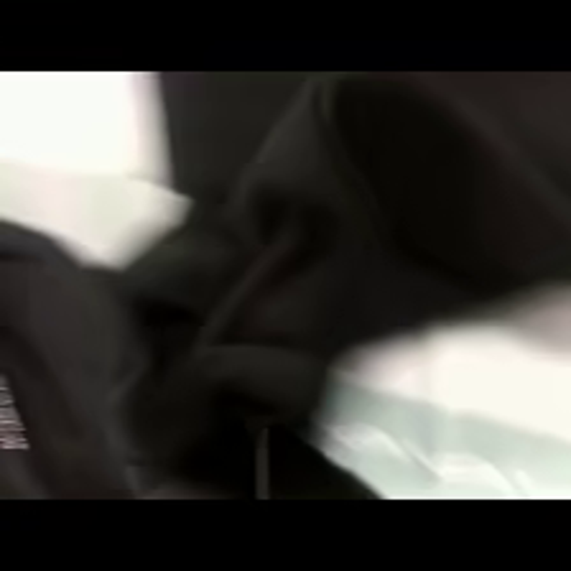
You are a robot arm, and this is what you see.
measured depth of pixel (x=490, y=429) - 187 mm
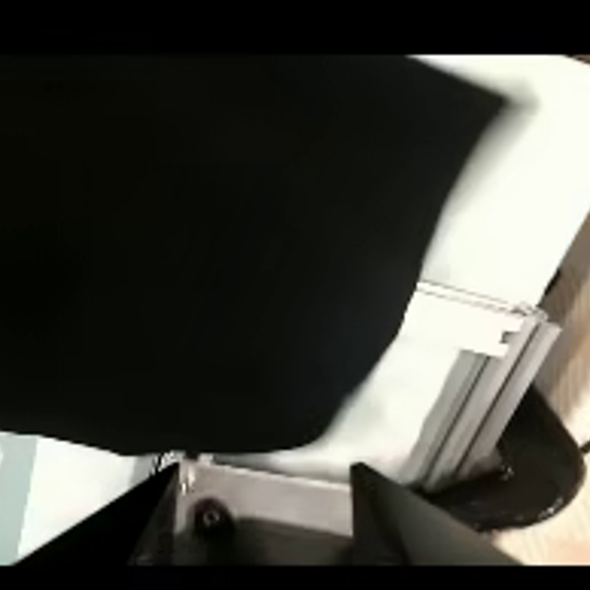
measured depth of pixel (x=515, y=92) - 320 mm
